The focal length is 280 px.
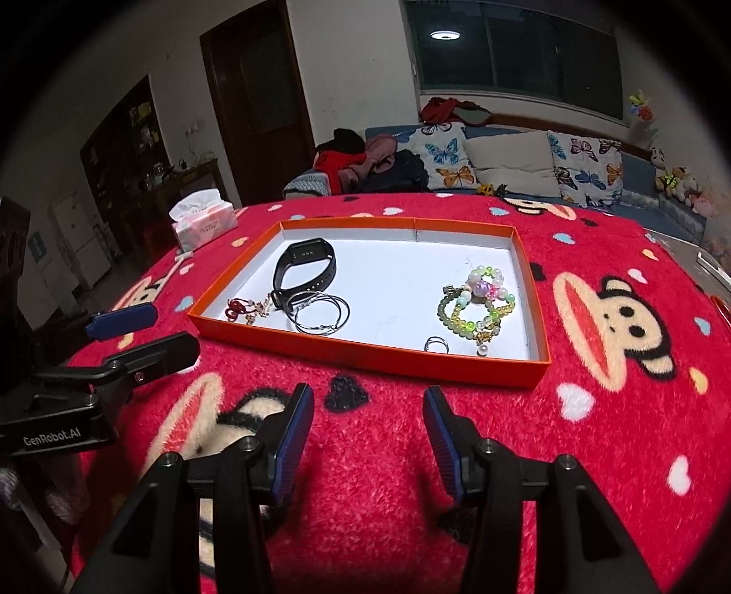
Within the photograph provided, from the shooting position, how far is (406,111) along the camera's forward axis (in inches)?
61.43

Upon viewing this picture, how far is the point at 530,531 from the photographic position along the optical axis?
0.096 metres

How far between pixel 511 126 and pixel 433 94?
0.730m

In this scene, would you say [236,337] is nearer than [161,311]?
Yes

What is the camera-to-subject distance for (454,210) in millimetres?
381

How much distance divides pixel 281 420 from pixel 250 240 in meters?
0.394

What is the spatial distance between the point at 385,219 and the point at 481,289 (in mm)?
150

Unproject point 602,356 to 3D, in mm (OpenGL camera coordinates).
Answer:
(192, -33, -166)

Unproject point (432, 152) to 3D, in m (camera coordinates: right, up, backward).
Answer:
(0.394, 0.975, -1.441)

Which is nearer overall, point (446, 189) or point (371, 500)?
point (371, 500)

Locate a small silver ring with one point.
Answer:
(435, 344)

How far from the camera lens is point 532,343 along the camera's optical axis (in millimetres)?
181

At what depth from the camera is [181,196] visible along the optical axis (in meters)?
2.319

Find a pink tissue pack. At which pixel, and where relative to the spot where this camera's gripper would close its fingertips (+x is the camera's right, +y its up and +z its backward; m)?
(203, 220), offset (-0.293, 0.209, -0.294)

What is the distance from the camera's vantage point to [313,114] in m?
1.667

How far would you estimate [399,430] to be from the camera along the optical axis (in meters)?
0.161

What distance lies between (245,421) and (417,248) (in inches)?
9.64

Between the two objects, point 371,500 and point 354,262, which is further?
point 354,262

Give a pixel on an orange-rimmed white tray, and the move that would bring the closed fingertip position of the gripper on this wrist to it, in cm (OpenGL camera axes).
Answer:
(366, 355), offset (-0.1, 1.0, -5.4)

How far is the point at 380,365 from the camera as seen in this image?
18.7 centimetres

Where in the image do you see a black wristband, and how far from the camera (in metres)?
(305, 270), 0.304 metres
